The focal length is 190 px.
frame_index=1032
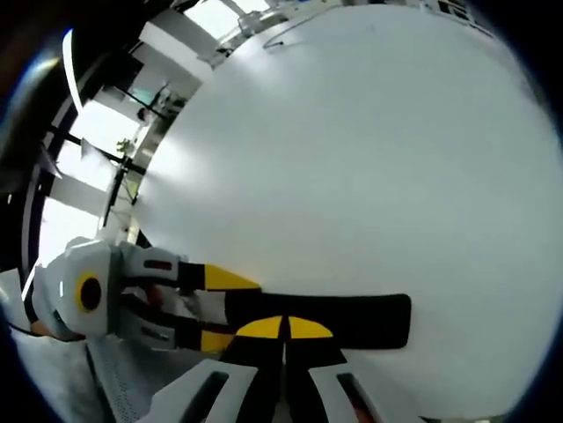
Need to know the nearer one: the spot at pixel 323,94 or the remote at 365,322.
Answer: The remote at 365,322.
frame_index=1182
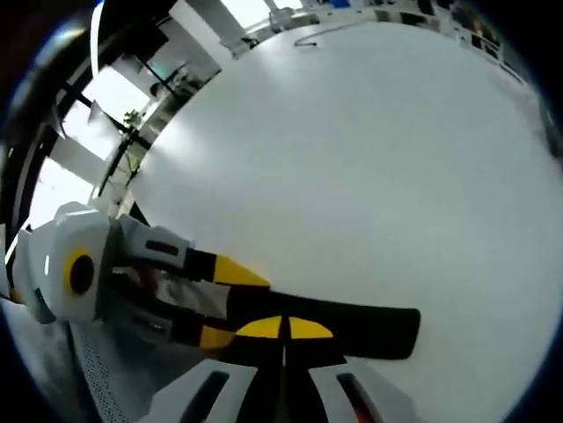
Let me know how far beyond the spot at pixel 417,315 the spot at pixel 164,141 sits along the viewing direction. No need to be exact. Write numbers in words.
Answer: Thirty-six centimetres.
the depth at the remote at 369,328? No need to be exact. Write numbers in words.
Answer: Ten centimetres.
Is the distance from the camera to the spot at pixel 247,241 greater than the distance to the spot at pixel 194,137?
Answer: No.
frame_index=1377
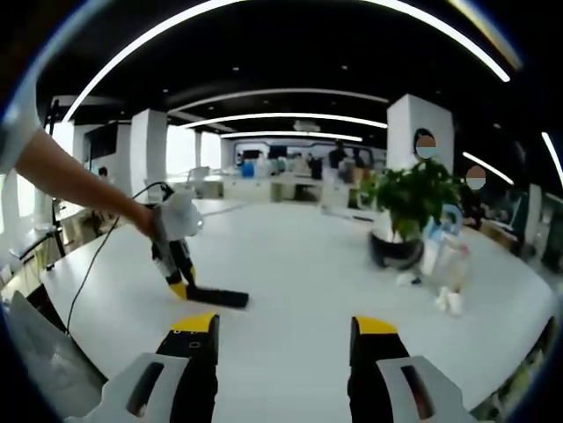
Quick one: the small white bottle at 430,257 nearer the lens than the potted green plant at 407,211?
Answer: Yes.
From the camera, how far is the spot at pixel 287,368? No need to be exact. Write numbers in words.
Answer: Twenty centimetres.
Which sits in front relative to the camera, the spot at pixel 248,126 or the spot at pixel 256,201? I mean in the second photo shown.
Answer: The spot at pixel 256,201.
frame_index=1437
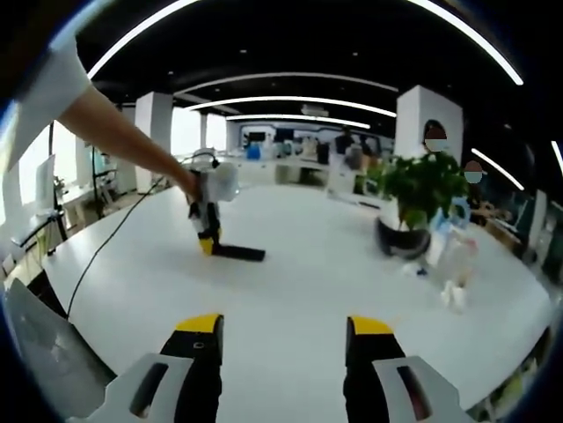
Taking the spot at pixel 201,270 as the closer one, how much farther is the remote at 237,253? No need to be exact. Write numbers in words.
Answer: Six centimetres.
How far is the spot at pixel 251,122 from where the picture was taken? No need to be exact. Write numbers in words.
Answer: Five hundred six centimetres.
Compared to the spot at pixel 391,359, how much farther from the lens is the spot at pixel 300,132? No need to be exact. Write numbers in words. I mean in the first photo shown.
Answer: Ten centimetres.
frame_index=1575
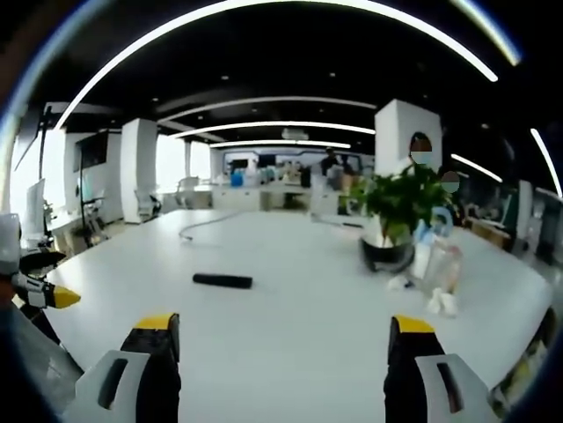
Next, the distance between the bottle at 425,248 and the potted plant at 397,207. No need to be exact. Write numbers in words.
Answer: Fourteen centimetres.
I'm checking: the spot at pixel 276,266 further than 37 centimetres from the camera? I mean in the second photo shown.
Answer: No.
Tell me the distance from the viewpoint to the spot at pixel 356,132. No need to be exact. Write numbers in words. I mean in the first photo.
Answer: Fifteen centimetres.
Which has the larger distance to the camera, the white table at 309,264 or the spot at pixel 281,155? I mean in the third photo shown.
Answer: The spot at pixel 281,155.
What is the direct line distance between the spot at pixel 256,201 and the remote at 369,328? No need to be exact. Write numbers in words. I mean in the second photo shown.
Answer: Sixteen centimetres.
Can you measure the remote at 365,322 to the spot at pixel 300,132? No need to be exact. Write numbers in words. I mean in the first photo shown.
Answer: Nineteen centimetres.
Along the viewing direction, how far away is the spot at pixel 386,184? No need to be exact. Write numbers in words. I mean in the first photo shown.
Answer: Thirteen centimetres.
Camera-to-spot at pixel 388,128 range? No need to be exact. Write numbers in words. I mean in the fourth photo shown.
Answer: Four hundred fifty-eight centimetres.
